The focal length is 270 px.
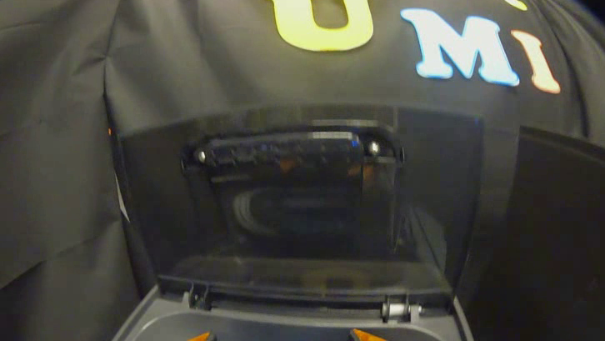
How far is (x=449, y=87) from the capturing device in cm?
70.0

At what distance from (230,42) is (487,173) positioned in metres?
0.868

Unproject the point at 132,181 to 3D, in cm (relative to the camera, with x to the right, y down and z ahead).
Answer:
(-19.2, 0.5, 26.9)

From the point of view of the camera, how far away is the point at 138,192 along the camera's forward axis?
272 millimetres

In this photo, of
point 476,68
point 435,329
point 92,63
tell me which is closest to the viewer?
point 435,329

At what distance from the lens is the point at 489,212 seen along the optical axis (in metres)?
0.746

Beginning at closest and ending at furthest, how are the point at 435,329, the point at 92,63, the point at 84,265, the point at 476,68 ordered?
the point at 435,329, the point at 84,265, the point at 92,63, the point at 476,68

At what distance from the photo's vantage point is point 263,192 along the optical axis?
10.11 inches

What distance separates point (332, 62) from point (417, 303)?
2.263ft

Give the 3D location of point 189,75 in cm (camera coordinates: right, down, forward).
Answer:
(-29.1, -30.9, 65.4)

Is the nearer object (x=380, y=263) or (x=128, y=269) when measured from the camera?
(x=380, y=263)

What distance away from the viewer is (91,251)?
486 mm

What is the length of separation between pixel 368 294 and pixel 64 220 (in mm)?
648

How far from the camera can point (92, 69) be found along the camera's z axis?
522mm

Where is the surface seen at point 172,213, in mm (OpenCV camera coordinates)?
(-145, 49, 275)

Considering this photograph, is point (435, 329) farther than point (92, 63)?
No

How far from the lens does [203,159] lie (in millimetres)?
251

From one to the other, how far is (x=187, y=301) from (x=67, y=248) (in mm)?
416

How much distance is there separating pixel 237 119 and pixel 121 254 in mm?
590

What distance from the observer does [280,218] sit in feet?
0.865

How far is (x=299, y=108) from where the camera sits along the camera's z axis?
23.6cm

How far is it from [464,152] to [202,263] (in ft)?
1.027

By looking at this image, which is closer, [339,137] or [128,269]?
[339,137]
